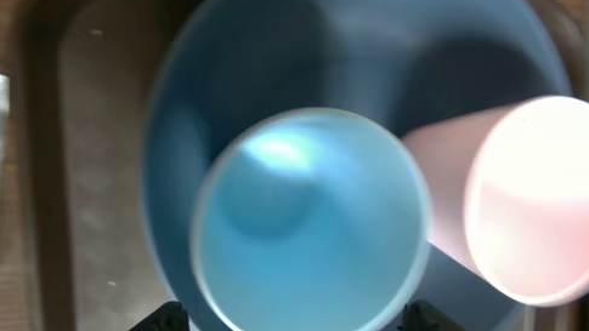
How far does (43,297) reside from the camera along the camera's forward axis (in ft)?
0.589

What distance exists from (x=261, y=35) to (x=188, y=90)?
49 mm

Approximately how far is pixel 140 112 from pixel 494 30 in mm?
174

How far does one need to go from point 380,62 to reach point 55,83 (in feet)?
0.520

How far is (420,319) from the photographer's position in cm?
8.2

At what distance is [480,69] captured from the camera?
209mm

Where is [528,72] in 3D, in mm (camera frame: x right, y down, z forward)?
(114, -46, 194)

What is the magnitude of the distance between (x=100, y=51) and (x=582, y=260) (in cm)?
22.2

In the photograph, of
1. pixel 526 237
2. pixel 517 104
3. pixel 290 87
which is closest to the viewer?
pixel 517 104

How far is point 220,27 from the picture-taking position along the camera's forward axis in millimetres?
158

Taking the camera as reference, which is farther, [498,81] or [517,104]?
[498,81]

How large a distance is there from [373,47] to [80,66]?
0.143m

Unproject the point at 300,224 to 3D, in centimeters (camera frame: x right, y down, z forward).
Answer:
(0.3, 3.1, 20.5)

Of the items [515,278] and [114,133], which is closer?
[515,278]

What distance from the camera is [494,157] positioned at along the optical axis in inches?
5.36

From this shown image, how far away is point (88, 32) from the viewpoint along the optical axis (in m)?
0.177

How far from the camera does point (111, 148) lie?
0.183 meters

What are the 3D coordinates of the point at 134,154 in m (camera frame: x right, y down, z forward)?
(-0.076, -0.005, 0.186)

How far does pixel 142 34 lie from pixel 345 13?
0.098 metres

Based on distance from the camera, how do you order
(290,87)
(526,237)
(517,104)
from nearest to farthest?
(517,104), (526,237), (290,87)

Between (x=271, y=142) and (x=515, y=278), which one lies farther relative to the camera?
(x=271, y=142)

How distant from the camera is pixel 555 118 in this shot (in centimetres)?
14.5

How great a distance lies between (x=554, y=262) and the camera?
15.6 centimetres
